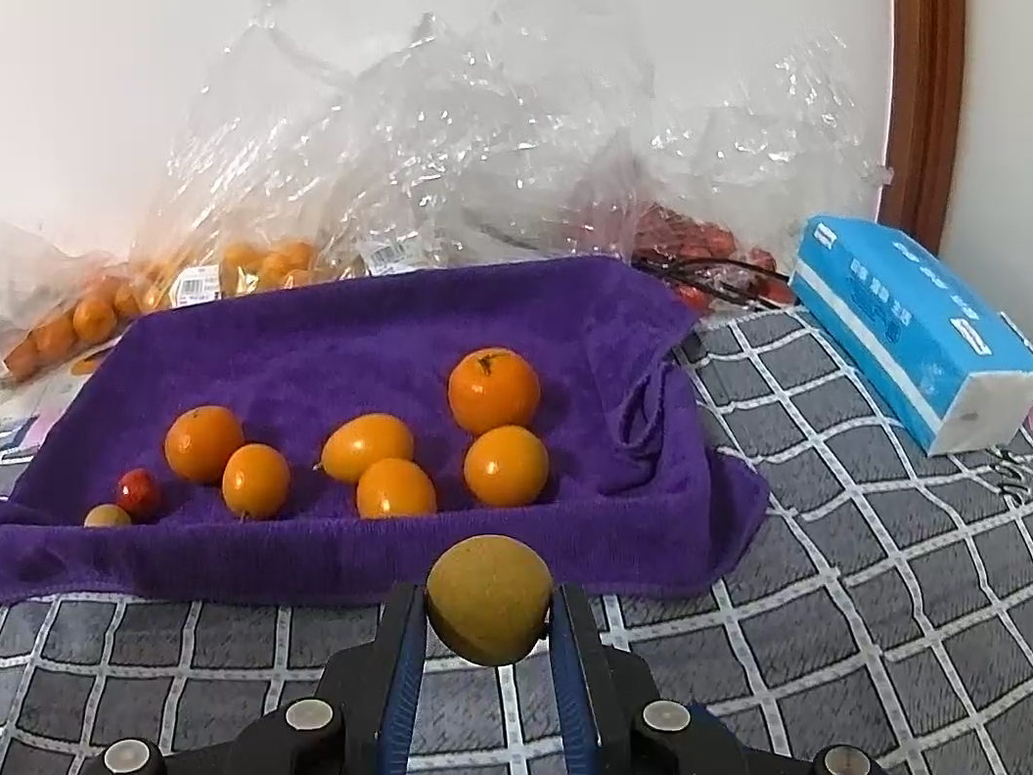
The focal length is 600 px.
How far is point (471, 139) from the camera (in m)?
0.337
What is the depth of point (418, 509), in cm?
22.8
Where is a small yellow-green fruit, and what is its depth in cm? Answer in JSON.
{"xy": [489, 600], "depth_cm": 11.2}
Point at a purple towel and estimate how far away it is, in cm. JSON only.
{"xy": [380, 341], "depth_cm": 36.0}
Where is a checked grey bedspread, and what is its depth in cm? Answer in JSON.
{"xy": [918, 566], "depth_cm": 19.3}
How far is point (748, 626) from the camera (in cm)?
19.8
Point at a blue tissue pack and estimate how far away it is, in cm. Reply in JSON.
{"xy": [918, 331], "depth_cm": 23.5}
